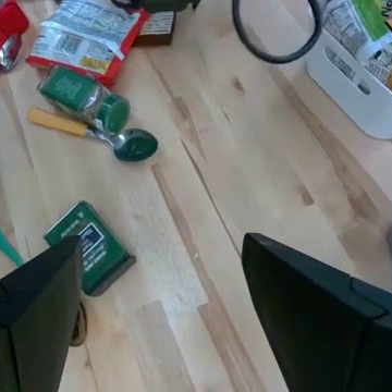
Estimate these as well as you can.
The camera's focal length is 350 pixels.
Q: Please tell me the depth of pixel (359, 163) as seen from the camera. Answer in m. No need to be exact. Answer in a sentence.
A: From where the picture was taken, pixel (359, 163) is about 0.37 m away.
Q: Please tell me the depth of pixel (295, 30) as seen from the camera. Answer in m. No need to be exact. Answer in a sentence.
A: From where the picture was taken, pixel (295, 30) is about 0.42 m away.
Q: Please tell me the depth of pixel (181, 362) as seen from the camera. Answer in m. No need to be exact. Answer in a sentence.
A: From where the picture was taken, pixel (181, 362) is about 0.33 m away.
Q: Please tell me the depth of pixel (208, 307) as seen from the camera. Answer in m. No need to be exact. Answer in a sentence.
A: From where the picture was taken, pixel (208, 307) is about 0.34 m away.
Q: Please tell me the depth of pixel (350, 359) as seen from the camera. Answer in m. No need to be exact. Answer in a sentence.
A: From where the picture was taken, pixel (350, 359) is about 0.07 m away.
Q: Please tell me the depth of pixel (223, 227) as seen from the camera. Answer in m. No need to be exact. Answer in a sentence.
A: From where the picture was taken, pixel (223, 227) is about 0.36 m away.
